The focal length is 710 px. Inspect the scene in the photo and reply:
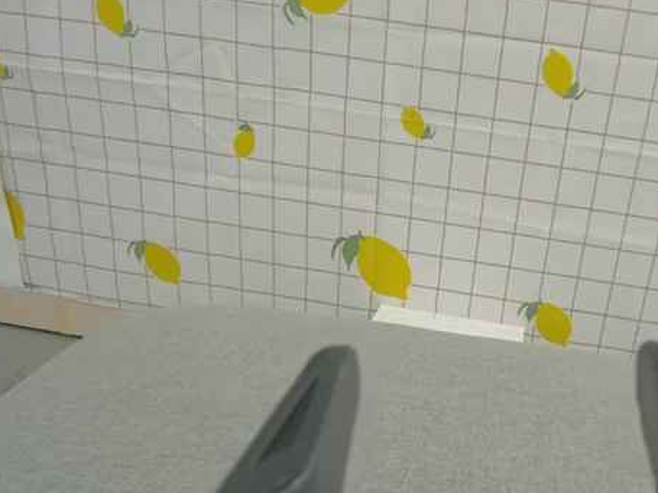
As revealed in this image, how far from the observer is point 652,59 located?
0.864m

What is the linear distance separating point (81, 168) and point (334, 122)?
39.7 cm

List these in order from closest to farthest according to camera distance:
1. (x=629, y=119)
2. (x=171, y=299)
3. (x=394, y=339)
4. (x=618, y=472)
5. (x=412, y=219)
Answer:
(x=618, y=472) → (x=394, y=339) → (x=629, y=119) → (x=412, y=219) → (x=171, y=299)

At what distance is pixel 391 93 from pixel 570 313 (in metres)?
0.401

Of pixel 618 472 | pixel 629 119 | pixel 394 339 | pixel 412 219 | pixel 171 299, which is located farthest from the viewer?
pixel 171 299

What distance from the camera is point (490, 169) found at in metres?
0.967

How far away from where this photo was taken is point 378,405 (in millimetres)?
421

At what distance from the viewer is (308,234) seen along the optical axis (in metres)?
1.078

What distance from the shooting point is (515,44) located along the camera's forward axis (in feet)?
2.978

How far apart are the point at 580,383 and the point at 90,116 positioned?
2.876 ft

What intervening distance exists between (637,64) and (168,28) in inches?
24.43

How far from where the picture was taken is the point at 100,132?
1116 mm

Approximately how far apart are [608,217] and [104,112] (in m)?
0.726

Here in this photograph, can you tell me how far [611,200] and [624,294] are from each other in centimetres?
14.1

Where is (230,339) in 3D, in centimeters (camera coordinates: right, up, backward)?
(-6.8, -6.5, -51.9)

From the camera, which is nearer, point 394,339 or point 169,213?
point 394,339

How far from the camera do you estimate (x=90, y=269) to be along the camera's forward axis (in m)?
1.205

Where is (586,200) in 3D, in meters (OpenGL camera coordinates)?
(0.349, 0.067, -0.940)

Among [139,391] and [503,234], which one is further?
[503,234]

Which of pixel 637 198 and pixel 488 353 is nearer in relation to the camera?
pixel 488 353

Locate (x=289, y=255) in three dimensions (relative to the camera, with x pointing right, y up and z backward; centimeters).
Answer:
(-5.7, -1.3, -109.6)

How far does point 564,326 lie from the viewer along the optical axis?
3.289 ft

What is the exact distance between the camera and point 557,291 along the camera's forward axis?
3.253 feet
